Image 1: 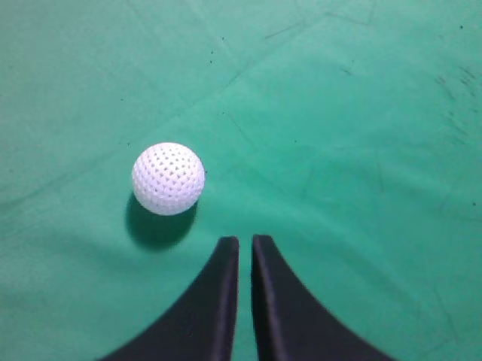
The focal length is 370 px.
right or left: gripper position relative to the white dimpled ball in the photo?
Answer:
Right
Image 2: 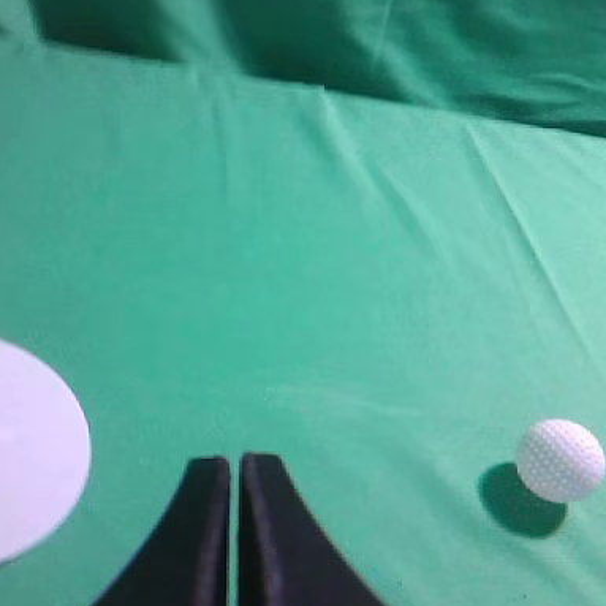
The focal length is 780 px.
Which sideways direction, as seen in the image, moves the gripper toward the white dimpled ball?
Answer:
Right
